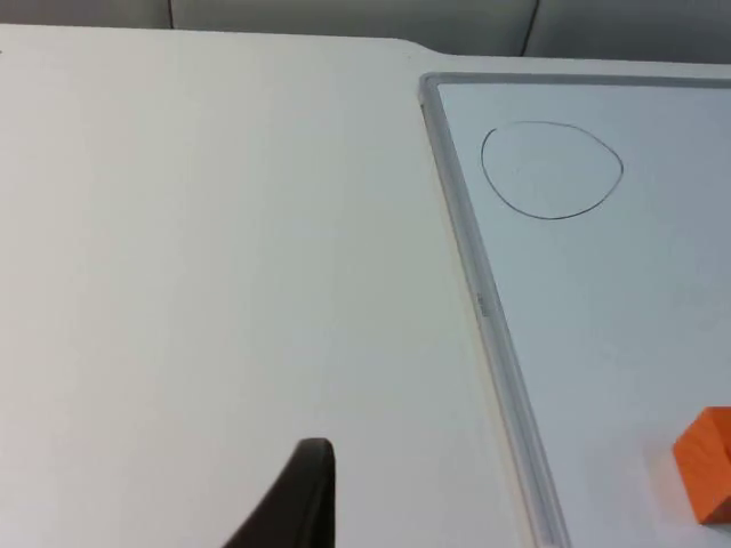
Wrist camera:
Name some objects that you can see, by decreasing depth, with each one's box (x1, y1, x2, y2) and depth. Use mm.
whiteboard: [423, 75, 731, 548]; 572 mm
orange block: [673, 408, 731, 524]; 402 mm

